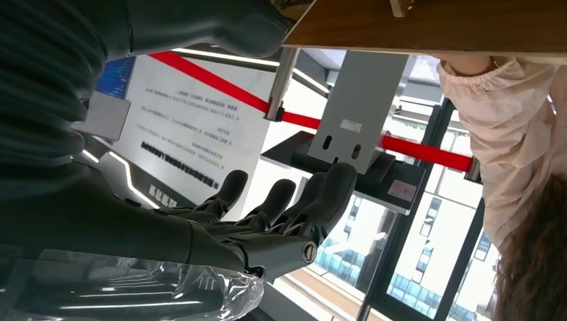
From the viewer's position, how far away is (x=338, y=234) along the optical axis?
3940 millimetres

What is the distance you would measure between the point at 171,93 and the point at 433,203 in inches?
145.47

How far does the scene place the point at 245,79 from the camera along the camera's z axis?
3.468 meters

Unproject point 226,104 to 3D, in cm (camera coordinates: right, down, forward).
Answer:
(-68.8, -67.2, 358.7)

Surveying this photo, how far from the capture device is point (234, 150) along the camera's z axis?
3.445 meters

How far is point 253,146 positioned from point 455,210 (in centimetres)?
232.4

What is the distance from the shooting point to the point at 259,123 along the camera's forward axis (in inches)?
129.56

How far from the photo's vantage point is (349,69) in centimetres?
98.7

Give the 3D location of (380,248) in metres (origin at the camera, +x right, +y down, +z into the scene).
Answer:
(1.190, 1.080, 3.612)

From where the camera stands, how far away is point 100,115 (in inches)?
50.03

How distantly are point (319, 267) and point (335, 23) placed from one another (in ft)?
13.765

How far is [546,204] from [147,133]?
4.641 m

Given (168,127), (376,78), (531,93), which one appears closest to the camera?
(531,93)

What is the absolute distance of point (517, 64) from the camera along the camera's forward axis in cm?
37.2

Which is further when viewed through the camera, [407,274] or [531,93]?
[407,274]

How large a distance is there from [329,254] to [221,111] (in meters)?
2.341

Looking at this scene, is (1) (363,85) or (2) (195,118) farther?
(2) (195,118)

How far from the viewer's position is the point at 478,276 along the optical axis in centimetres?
300.4

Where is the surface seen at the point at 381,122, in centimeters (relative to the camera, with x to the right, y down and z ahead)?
(30.5, -12.0, 92.4)

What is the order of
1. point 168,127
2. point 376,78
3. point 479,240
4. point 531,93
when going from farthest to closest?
point 168,127
point 479,240
point 376,78
point 531,93

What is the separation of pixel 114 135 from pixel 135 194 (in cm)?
349.4

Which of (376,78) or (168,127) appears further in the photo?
(168,127)

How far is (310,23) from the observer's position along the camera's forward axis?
15.7cm
